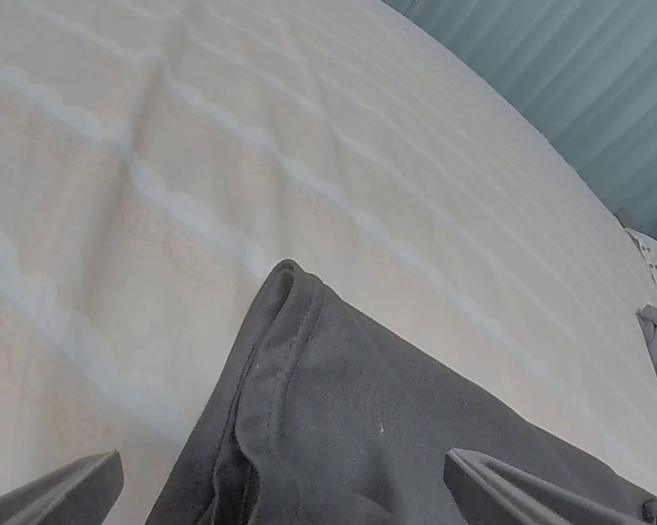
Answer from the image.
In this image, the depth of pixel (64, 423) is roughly 7.9 cm.
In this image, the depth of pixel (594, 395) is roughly 28.0 cm.
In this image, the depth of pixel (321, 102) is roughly 27.7 cm.
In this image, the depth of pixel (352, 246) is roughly 19.5 cm.
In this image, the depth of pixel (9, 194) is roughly 10.3 cm.
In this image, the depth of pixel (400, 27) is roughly 76.2 cm.
